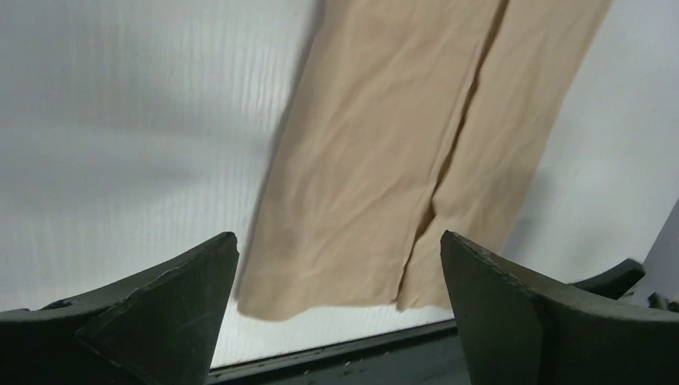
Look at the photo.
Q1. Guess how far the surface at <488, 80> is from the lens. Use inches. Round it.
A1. 10 in

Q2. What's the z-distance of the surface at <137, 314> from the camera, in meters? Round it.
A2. 0.08 m

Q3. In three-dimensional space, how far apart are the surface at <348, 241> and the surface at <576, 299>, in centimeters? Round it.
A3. 17 cm

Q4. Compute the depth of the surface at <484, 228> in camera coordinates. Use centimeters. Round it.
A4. 32 cm

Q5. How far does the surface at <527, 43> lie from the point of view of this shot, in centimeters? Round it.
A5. 26 cm

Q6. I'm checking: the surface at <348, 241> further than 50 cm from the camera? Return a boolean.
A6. false

